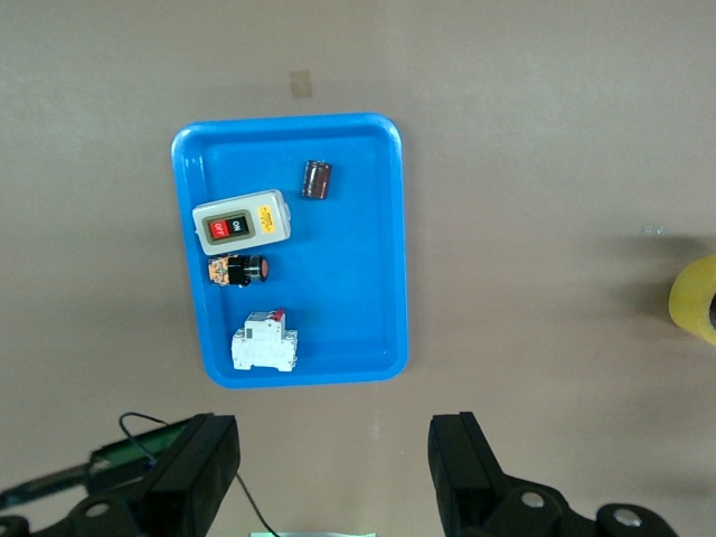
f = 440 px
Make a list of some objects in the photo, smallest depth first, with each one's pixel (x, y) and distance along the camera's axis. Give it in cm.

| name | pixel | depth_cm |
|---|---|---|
| brown cylindrical capacitor | [318, 173] | 50.4 |
| yellow tape roll | [693, 294] | 54.1 |
| white circuit breaker | [263, 340] | 54.3 |
| blue plastic tray | [339, 279] | 56.2 |

